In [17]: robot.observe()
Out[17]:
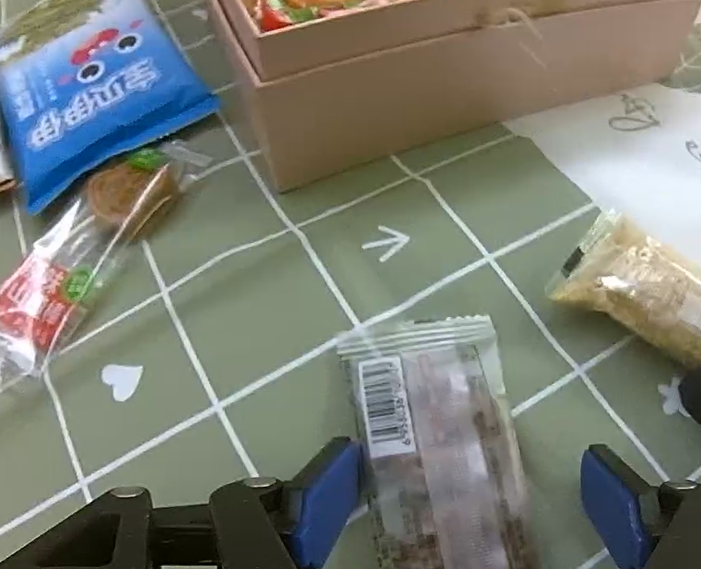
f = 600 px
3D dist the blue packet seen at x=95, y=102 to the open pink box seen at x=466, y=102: 15.6 cm
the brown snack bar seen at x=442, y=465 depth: 14.4 cm
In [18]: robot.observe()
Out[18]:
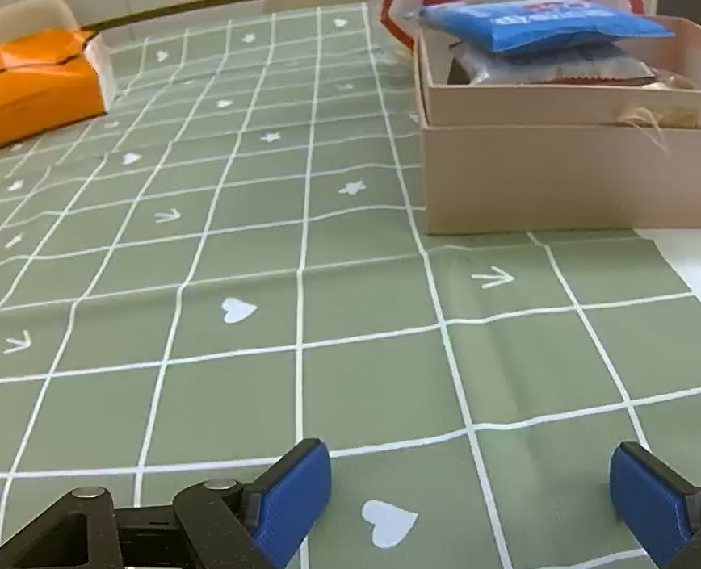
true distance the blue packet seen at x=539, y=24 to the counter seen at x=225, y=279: 17.4 cm
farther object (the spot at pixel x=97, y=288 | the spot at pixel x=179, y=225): The spot at pixel x=179, y=225
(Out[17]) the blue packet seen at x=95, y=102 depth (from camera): 23.7 cm
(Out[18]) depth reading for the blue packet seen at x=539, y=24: 24.1 cm
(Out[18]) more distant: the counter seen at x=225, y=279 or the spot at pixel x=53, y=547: The counter seen at x=225, y=279
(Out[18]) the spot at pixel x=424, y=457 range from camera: 16.3 cm
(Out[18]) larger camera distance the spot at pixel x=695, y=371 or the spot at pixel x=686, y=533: The spot at pixel x=695, y=371
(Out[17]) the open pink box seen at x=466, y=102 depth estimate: 22.2 cm
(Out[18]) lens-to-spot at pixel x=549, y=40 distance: 24.2 cm
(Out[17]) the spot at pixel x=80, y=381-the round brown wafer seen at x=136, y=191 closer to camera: The spot at pixel x=80, y=381
